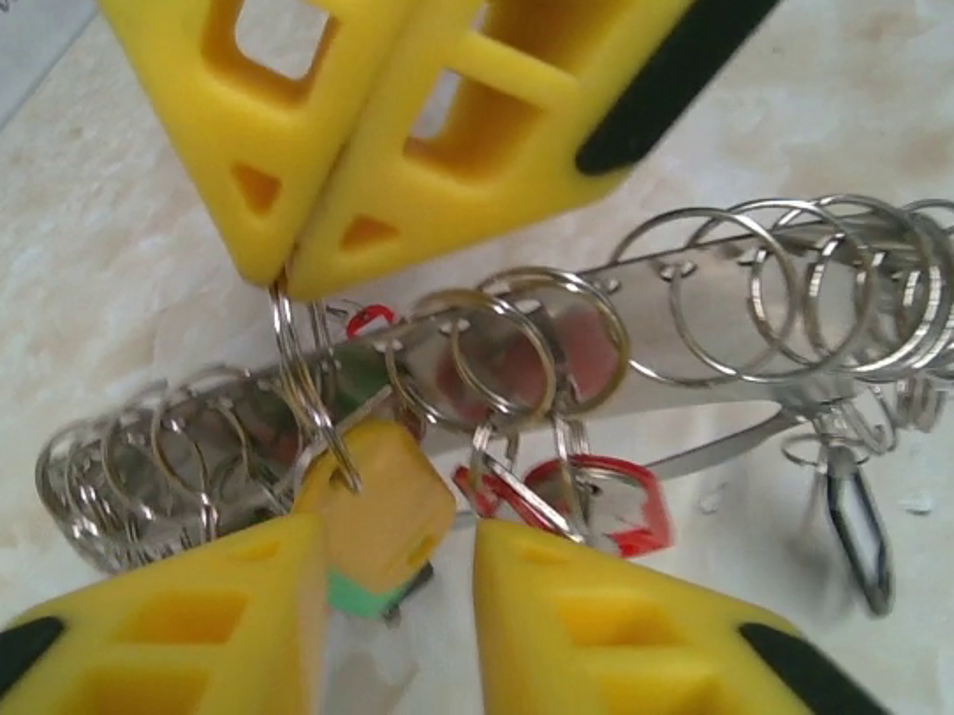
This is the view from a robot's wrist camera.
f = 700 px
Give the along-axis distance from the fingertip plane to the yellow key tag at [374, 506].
1.5 cm

